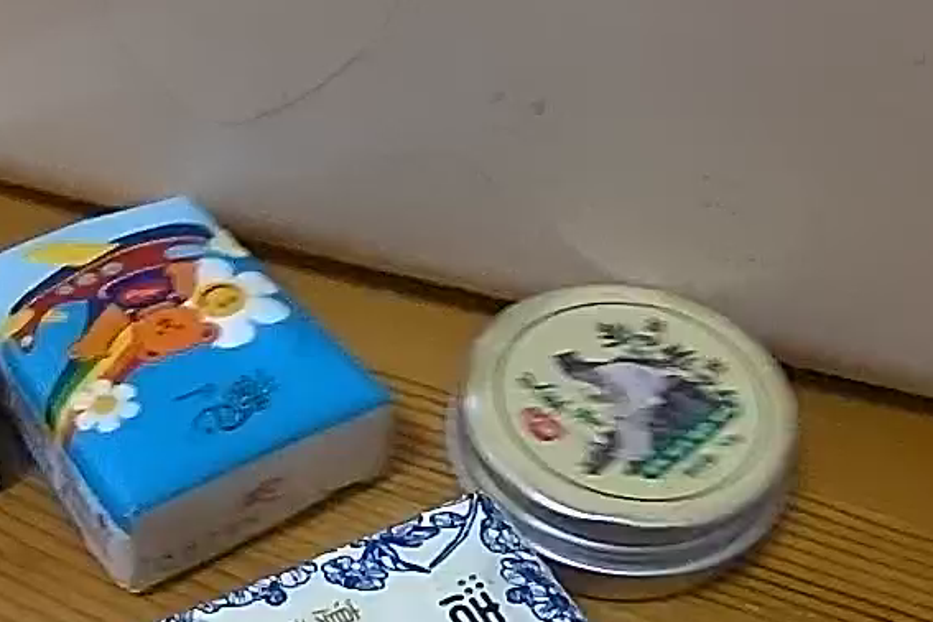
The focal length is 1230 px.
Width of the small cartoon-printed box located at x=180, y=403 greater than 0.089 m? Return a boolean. False
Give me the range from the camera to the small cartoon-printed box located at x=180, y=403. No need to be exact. About 0.18 m.
